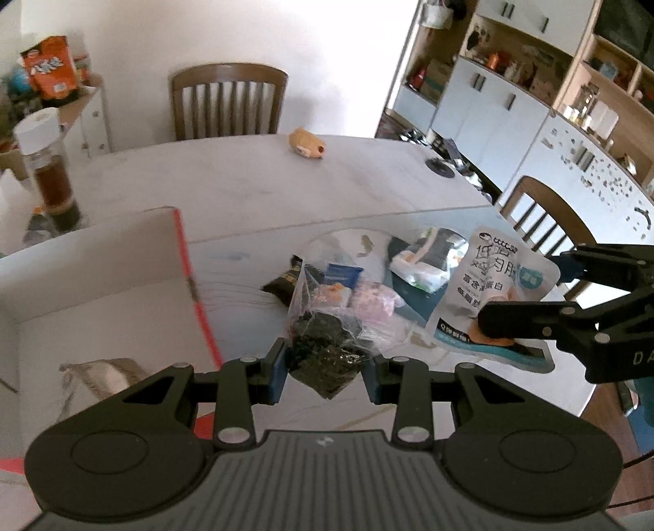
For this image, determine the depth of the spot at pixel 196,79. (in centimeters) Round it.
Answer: 87
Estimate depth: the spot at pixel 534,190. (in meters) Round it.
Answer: 0.79
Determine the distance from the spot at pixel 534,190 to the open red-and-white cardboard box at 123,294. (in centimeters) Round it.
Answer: 109
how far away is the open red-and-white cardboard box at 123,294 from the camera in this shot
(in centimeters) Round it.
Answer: 32
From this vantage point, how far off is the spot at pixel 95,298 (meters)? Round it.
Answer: 0.30
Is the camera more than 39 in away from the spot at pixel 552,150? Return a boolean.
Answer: True
